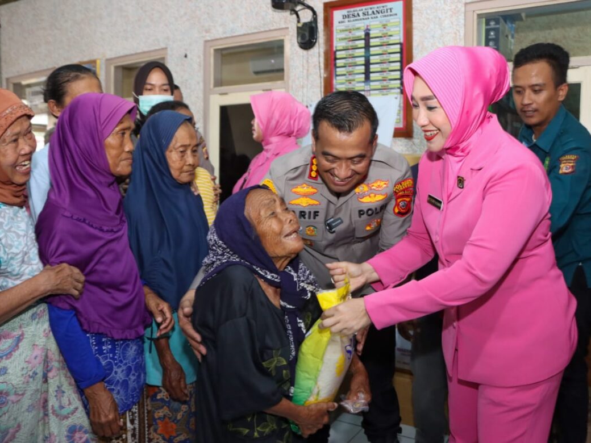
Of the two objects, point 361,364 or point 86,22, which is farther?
point 86,22

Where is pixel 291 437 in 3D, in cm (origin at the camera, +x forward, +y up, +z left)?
(166, -69, 1)

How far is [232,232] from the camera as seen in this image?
154 centimetres

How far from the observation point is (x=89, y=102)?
5.95 ft

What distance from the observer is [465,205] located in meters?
1.43

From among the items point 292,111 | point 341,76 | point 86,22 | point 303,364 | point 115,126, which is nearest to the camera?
point 303,364

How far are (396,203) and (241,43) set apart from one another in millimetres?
2834

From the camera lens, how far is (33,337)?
1.61 meters

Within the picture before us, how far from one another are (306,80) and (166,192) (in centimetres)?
233

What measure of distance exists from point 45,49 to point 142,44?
1.61m

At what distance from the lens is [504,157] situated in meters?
1.36

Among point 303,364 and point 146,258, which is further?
point 146,258

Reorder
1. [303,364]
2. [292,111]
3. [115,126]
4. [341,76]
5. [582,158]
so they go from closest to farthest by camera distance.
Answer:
[303,364] < [115,126] < [582,158] < [292,111] < [341,76]

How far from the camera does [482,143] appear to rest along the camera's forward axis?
4.72 ft

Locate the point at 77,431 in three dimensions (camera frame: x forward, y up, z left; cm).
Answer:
(167, -68, 71)

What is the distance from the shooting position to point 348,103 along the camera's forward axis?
6.04ft

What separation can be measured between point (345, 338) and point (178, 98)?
112 inches

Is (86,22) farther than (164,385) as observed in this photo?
Yes

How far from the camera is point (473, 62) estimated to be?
1.44 m

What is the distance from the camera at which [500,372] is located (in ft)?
4.63

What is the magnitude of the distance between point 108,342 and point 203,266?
1.40 ft

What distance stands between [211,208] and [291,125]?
3.59 ft

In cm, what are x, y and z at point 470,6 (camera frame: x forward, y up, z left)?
(334, 137, -111)
